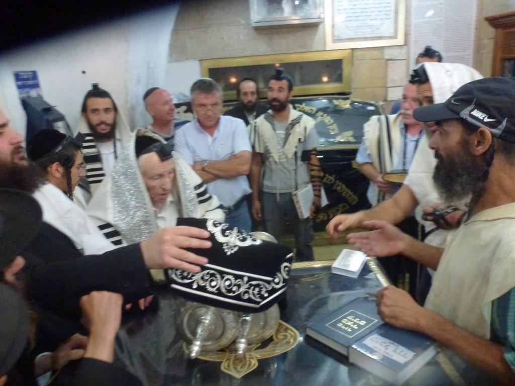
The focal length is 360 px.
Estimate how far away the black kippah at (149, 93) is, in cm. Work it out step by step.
Opposite edges: (143, 100), (159, 87)
Physical size ≈ 13.8 cm
Apparent size = sqrt((159 - 143)^2 + (100 - 87)^2) = 21 px
Depth = focal length * physical size / apparent size = 360 * 13.8 / 21 = 236.6 cm
